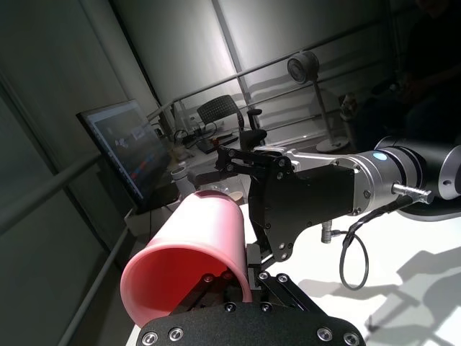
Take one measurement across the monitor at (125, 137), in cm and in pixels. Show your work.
Actual size ≈ 36.1 cm
Edge pixels: (105, 107), (156, 184)
Size in the image = √((156 - 105)² + (184 - 107)²) = 92 px
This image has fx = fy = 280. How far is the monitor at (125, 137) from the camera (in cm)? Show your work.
Depth = focal length × actual size / size in the image = 280 × 36.1 / 92 = 109.9 cm
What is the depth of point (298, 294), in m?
0.129
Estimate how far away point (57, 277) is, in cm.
102.8
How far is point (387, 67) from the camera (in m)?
2.816
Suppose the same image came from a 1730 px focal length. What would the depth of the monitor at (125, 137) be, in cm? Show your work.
Depth = focal length × actual size / size in the image = 1730 × 36.1 / 92 = 678.8 cm
